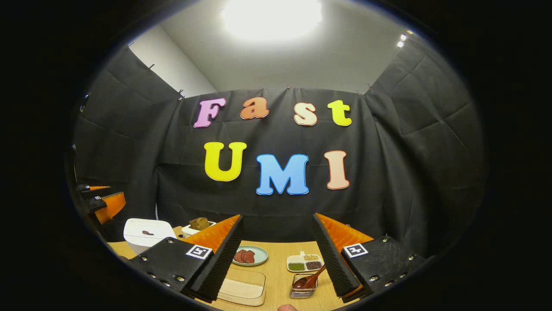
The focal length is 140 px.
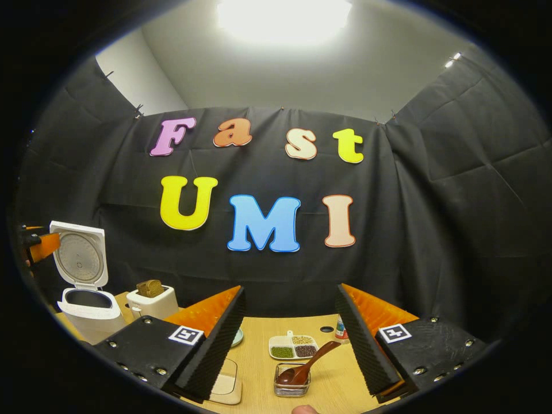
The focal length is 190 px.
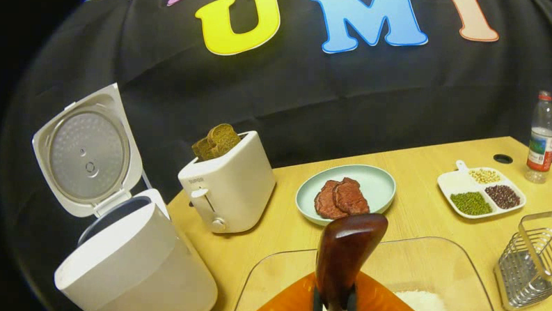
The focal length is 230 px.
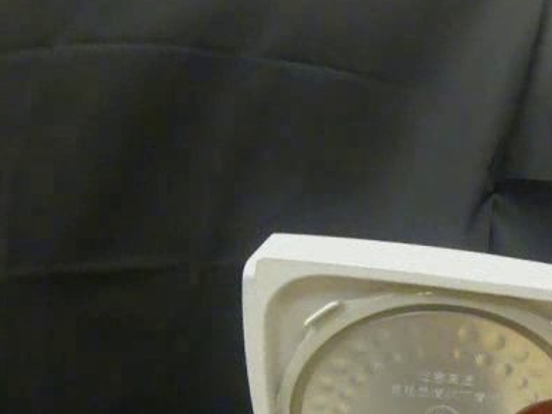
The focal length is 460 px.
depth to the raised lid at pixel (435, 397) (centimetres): 22.0
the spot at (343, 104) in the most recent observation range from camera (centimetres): 95.1
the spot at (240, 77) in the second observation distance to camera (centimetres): 180.4
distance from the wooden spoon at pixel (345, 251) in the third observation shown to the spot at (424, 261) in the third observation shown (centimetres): 24.9
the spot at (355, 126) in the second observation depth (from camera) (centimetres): 118.0
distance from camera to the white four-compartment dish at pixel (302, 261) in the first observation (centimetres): 44.9
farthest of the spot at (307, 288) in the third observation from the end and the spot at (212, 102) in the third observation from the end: spot at (212, 102) in the third observation from the end
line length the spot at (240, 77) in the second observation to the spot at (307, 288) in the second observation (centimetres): 263.6
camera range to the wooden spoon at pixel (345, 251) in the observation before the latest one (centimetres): 8.2
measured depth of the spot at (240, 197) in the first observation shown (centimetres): 89.4
